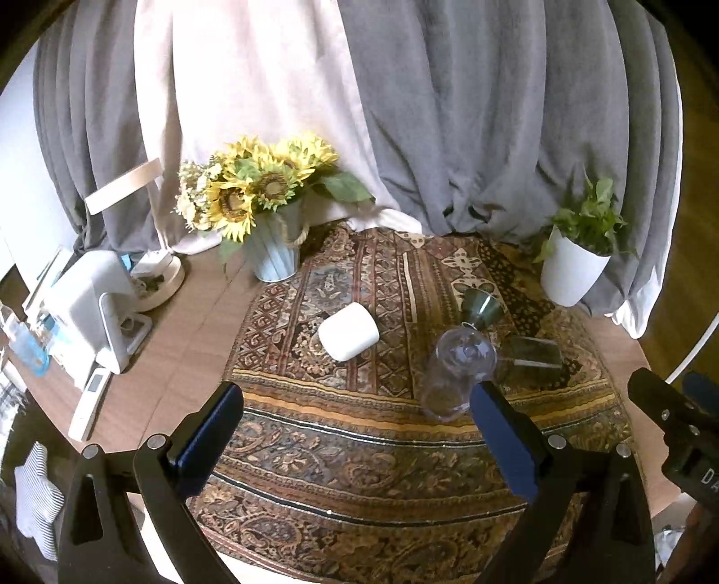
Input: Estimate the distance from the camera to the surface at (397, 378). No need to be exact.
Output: From the lens, the surface at (397, 378) is about 37 centimeters away.
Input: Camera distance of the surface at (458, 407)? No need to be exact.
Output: The estimated depth of the surface at (458, 407) from the camera is 27 centimeters.
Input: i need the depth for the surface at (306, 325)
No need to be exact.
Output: The scene depth at the surface at (306, 325) is 44 centimeters.
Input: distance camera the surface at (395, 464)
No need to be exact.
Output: The camera is separated from the surface at (395, 464) by 28 centimeters.
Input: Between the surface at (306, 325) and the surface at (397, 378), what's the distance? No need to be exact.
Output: Measured in 3D, the distance from the surface at (306, 325) to the surface at (397, 378) is 17 centimeters.
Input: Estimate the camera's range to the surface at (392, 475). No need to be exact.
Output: The surface at (392, 475) is at a depth of 27 centimeters.
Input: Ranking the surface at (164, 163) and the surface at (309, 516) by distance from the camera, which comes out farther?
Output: Out of the surface at (164, 163) and the surface at (309, 516), the one further from the camera is the surface at (164, 163).
